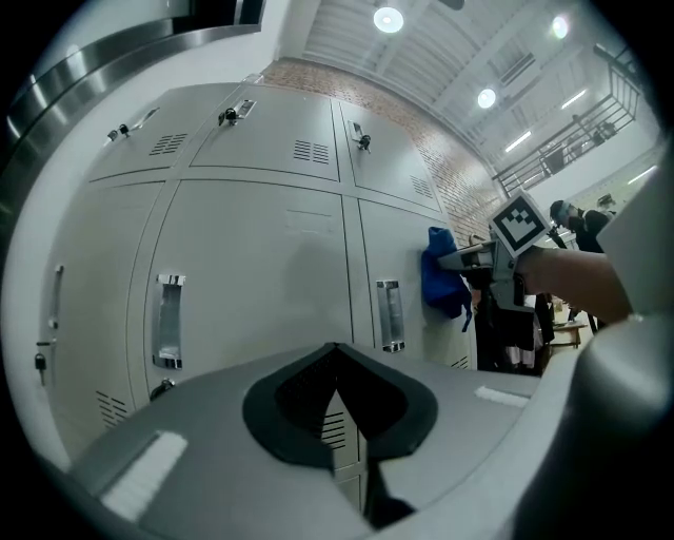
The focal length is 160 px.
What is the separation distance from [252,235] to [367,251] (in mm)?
165

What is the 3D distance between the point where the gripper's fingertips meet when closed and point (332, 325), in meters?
0.086

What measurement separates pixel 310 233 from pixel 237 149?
213 millimetres

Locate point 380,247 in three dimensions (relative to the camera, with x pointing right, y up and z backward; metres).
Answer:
(0.071, 0.035, -0.254)

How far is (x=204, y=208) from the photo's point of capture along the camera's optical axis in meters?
0.173

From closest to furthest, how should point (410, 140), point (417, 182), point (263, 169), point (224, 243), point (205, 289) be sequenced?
1. point (205, 289)
2. point (224, 243)
3. point (263, 169)
4. point (417, 182)
5. point (410, 140)

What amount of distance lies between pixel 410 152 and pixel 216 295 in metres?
0.610

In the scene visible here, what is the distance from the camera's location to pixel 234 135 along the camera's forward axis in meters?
0.219

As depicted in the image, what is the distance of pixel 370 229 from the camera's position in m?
0.257

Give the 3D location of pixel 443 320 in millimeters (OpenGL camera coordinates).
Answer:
(203, -99, -263)

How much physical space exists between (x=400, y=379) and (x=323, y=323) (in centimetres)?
13.8

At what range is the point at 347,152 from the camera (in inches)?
11.90

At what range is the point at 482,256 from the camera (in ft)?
0.621

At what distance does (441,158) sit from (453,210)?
1093 mm

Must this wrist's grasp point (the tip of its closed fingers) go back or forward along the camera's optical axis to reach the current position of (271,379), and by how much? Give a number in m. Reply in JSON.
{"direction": "back", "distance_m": 0.049}

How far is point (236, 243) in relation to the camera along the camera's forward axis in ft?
0.586

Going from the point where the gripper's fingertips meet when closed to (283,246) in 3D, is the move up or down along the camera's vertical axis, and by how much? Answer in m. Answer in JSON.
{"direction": "up", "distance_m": 0.082}

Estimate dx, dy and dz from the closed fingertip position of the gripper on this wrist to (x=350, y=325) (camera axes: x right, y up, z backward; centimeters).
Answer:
(0.8, -2.1, -9.0)

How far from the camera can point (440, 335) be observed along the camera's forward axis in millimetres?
250

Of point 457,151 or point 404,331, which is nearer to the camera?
point 404,331

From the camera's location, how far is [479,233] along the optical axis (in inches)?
65.12

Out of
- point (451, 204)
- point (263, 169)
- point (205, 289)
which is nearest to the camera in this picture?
point (205, 289)

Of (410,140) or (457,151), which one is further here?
(457,151)

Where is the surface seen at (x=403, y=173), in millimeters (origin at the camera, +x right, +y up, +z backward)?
(170, 245, -357)

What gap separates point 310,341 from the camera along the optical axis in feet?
0.583

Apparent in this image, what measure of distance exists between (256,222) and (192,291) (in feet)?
0.387

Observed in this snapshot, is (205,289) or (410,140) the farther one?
(410,140)
